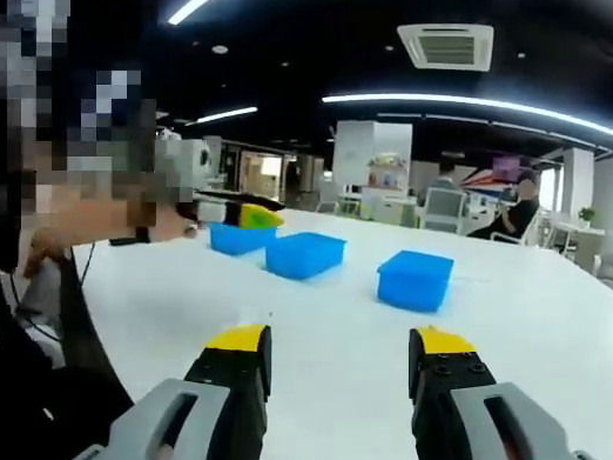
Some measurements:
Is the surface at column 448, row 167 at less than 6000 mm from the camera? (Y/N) Y
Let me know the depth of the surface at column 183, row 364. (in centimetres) approximately 21.7 cm
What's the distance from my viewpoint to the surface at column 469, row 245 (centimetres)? approximately 80.5 cm
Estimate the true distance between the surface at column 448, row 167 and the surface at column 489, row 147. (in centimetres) approximately 255.8 cm
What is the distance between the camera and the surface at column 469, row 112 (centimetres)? approximately 352.3 cm
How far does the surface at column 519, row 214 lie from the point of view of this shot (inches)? approximately 61.8 in
